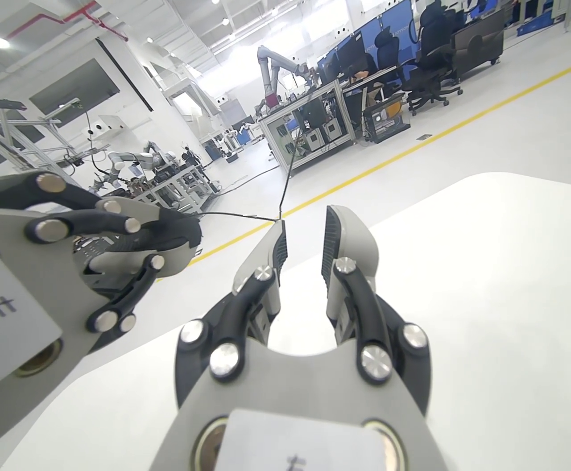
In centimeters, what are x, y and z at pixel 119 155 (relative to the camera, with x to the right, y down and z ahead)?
(-259.9, -91.7, 281.9)

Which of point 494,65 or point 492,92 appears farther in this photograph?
point 494,65

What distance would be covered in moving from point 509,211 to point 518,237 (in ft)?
0.183

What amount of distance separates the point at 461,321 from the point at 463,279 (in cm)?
5.7

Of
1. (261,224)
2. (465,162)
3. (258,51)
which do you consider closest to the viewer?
(465,162)

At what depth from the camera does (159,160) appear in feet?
11.636

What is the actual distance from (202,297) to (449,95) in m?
4.165

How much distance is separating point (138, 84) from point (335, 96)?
5617 millimetres

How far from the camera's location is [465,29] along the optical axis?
284.2 cm

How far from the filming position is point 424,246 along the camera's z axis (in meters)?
0.317

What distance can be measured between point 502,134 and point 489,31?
272.4 centimetres

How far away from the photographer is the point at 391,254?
0.333m

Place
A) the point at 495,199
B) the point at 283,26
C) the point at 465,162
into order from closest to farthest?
1. the point at 495,199
2. the point at 465,162
3. the point at 283,26

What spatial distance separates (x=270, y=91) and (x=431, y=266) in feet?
11.372

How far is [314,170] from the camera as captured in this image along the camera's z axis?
9.832ft

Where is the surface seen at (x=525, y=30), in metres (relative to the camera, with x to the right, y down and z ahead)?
(4.420, -3.790, 3.890)

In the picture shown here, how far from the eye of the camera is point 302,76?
2.982m

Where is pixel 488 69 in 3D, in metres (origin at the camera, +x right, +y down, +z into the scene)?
(2.896, -2.358, 3.105)

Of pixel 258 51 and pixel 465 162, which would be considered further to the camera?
pixel 258 51

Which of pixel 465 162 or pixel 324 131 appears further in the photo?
pixel 324 131

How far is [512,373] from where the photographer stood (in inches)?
6.87

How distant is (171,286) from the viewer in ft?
6.900

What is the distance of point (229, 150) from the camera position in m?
6.458
